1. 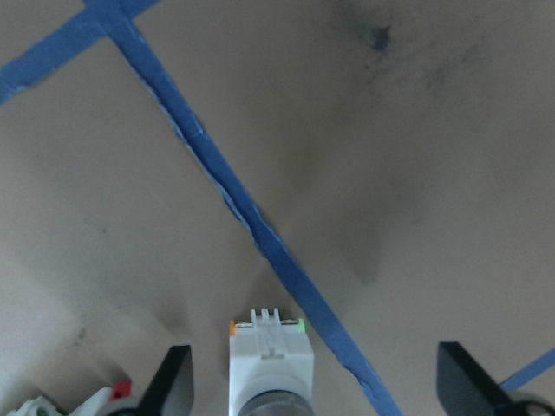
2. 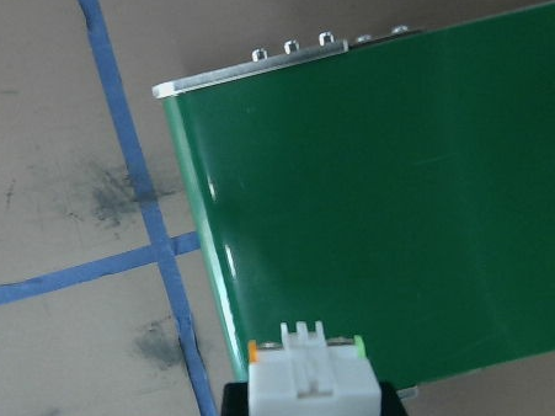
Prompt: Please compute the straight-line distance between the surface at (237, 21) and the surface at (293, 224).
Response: 12.0 cm.

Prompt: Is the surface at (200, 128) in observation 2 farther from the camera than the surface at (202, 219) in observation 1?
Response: Yes.

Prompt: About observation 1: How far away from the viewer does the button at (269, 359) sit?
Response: 13.8 cm.

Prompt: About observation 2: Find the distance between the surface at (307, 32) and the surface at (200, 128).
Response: 9.9 cm.

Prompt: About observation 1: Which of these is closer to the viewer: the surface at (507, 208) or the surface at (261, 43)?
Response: The surface at (261, 43).

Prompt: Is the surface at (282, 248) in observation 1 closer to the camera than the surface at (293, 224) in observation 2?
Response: Yes.

